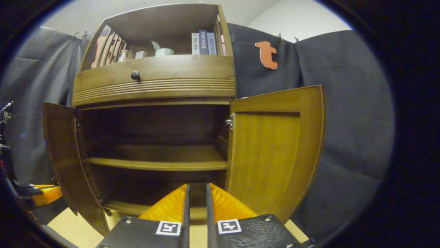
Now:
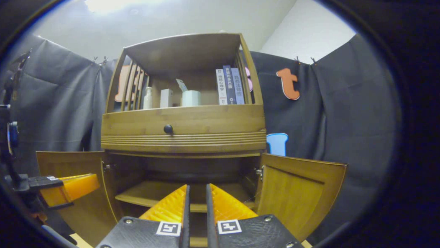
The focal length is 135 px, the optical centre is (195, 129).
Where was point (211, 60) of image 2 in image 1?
[188, 27]
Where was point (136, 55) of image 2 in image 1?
[115, 23]
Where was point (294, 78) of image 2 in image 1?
[274, 51]
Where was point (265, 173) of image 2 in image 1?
[235, 121]
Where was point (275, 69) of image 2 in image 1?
[254, 40]
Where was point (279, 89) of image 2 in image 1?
[256, 58]
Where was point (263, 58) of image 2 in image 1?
[242, 30]
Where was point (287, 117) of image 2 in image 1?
[262, 84]
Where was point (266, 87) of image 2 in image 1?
[242, 54]
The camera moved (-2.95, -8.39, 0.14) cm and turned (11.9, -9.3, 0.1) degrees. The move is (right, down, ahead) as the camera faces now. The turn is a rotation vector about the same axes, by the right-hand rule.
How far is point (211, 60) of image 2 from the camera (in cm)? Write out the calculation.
In image 1: (188, 27)
Lens distortion: too large to triangulate
Estimated depth: about 67.5 cm
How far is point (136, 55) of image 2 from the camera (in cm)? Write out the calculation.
In image 1: (115, 23)
Lens distortion: too large to triangulate
Estimated depth: about 59.4 cm
